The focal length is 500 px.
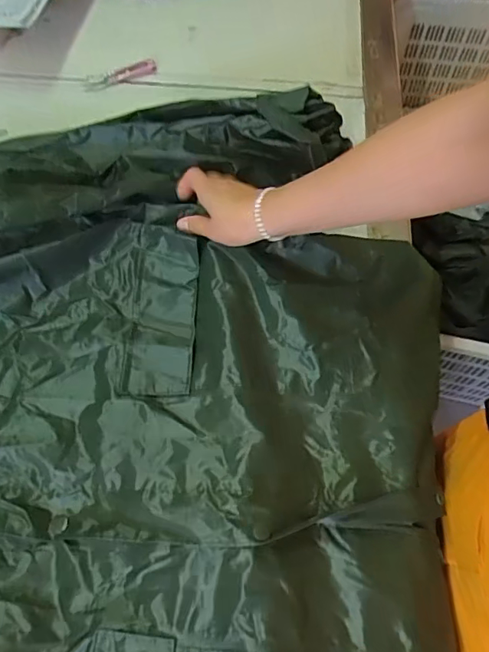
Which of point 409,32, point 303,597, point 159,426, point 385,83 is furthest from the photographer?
point 409,32

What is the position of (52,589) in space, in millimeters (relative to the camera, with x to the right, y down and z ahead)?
(-154, 211, 401)

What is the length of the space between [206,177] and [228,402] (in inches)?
9.14

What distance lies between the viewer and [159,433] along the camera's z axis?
0.442m

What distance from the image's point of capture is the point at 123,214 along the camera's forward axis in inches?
21.59

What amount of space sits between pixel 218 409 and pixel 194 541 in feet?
0.360

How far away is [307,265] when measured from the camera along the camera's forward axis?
1.718ft

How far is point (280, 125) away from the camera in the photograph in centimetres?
53.1

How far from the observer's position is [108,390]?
1.535 ft

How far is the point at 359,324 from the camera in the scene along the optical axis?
1.603 ft

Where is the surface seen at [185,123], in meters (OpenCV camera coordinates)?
(-0.067, -0.231, 0.569)

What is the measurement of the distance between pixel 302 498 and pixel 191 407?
0.125m

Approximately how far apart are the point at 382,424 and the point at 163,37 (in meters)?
0.649

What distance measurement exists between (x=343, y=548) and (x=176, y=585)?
0.134 m

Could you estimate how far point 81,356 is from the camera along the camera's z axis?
482 mm

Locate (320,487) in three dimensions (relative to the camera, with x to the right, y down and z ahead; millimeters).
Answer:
(65, 137, 423)

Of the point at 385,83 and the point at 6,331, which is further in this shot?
the point at 385,83

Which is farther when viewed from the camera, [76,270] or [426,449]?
[76,270]

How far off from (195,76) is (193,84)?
1.1 centimetres

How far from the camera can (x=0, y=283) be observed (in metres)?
0.506

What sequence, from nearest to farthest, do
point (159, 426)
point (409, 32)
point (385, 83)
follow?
point (159, 426) < point (385, 83) < point (409, 32)

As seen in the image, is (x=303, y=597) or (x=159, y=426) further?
(x=159, y=426)

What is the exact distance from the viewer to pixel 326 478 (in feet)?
1.411
